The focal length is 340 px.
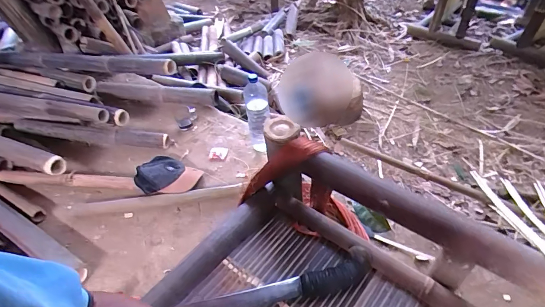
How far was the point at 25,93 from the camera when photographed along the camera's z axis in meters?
1.414

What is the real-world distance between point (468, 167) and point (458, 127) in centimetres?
26.1

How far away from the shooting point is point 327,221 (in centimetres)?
69.8

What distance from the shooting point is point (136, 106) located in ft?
5.101

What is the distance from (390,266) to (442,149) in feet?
3.874

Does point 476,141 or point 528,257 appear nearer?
point 528,257

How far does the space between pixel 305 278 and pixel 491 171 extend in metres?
1.295

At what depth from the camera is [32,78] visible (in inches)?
61.74

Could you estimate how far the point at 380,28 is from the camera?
2493 mm

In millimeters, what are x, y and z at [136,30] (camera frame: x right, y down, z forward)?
(-783, -708, 1976)

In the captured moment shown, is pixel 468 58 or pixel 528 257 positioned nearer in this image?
pixel 528 257

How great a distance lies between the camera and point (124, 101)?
1.573m

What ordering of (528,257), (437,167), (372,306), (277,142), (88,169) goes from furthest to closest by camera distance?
(437,167) → (88,169) → (277,142) → (372,306) → (528,257)

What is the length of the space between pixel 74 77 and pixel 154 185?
0.757m

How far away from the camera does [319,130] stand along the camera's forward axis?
1.770m

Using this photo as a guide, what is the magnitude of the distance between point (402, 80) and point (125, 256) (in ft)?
5.733

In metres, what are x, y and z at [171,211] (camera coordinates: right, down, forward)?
(-0.336, 0.194, 1.143)

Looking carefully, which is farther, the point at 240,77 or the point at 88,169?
the point at 240,77

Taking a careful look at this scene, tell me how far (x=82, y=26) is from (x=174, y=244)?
1.267 metres

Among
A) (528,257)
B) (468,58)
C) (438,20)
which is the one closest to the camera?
(528,257)

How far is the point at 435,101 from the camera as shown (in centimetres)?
186.7

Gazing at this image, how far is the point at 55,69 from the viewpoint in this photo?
155.9 centimetres

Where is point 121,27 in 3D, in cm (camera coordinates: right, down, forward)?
(-83.8, -69.7, 190.1)
